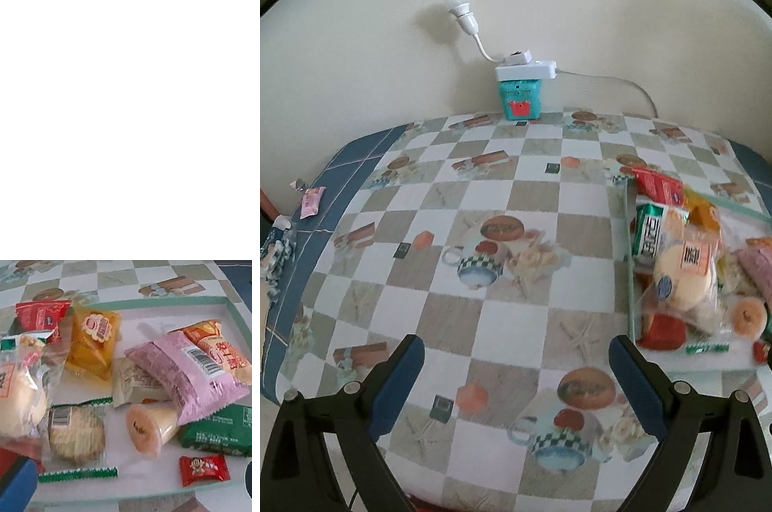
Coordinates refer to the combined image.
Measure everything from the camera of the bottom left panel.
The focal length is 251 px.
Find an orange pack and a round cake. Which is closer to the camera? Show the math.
Orange pack: pixel (94, 342), depth ≈ 24.6 cm
Round cake: pixel (76, 431), depth ≈ 21.4 cm
Compare the depths: 21.4 < 24.6
Closer to the camera: round cake
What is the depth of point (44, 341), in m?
0.244
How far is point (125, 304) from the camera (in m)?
0.312
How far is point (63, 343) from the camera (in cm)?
24.5
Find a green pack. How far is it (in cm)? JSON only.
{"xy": [224, 431], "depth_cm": 20.5}
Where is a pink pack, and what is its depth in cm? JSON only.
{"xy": [184, 374], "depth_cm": 19.4}
